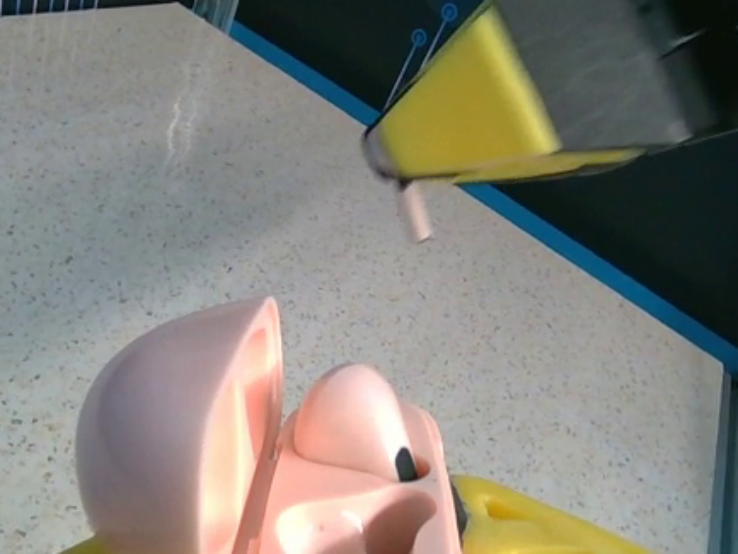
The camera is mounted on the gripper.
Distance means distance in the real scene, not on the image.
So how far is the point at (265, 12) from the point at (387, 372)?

around 55.0 cm

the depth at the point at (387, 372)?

around 43.5 cm

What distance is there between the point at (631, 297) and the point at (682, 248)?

around 7.1 cm

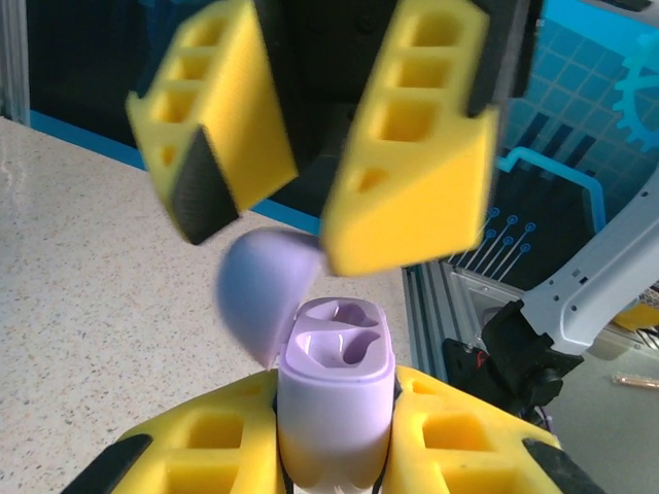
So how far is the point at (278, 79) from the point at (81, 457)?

around 32.6 cm

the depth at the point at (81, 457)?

around 30.1 cm

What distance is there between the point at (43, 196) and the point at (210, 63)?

around 52.1 cm

